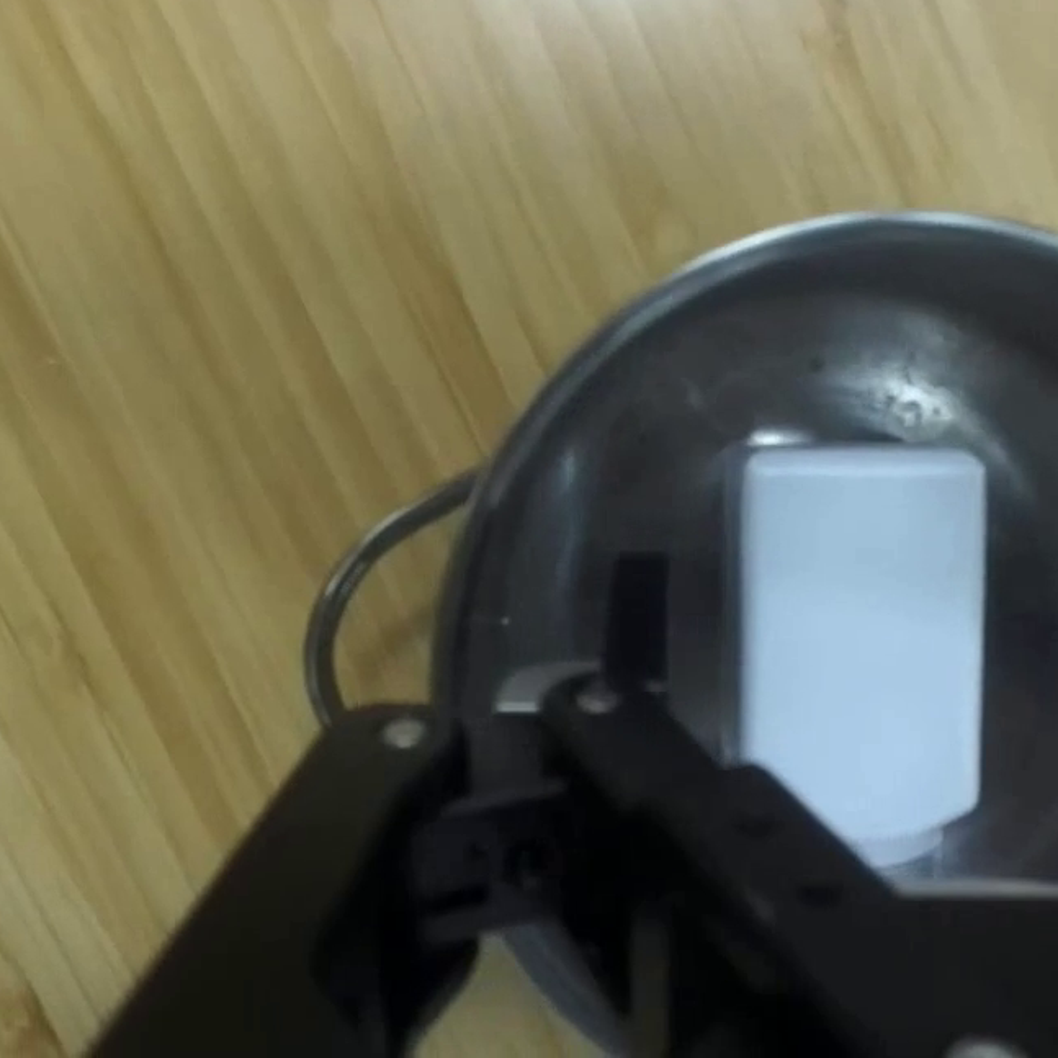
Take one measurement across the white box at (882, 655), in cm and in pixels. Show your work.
True size ≈ 3.3 cm
Endpoints: (739, 655), (983, 655)
Apparent size = 983 - 739 = 244 px
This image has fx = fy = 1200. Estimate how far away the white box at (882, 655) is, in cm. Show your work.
Distance from the camera = focal length * true size / apparent size = 1200 * 3.3 / 244 = 16.2 cm
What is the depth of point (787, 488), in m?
0.160
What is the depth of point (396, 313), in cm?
19.7
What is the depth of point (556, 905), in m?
0.119
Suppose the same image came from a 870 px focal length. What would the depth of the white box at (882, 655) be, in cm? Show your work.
Distance from the camera = focal length * true size / apparent size = 870 * 3.3 / 244 = 11.8 cm
